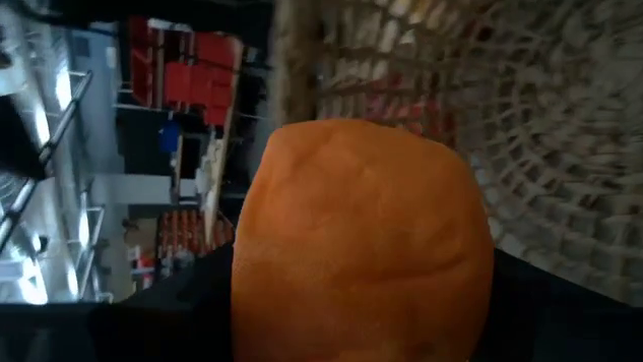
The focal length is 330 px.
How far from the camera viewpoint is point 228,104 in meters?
2.115

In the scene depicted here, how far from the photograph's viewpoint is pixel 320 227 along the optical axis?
0.066 m

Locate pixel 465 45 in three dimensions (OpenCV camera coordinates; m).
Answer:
(0.127, -0.120, 0.288)

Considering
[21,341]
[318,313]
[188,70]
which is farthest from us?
[188,70]

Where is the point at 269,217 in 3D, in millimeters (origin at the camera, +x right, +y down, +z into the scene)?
(-11, 8, 68)

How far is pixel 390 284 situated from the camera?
65 millimetres

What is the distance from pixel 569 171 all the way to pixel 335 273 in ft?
0.798

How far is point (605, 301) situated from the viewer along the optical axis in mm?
62

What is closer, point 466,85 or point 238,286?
point 238,286

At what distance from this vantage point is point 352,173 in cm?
6.9

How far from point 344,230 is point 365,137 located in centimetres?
2.2

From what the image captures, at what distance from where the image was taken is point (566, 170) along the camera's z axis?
0.765 ft

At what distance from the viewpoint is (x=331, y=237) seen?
0.215 ft

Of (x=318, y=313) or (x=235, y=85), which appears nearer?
(x=318, y=313)

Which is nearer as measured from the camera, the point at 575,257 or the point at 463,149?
the point at 575,257

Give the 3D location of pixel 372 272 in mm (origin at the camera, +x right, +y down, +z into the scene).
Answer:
(10, 18, 65)

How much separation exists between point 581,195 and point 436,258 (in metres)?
0.223

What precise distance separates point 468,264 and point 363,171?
2.9 cm

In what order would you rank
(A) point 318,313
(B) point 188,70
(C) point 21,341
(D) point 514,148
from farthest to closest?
(B) point 188,70 → (D) point 514,148 → (A) point 318,313 → (C) point 21,341

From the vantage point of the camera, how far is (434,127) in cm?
30.5

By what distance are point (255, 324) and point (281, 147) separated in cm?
3.7

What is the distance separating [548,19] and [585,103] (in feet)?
0.246

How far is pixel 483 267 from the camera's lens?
0.227 feet
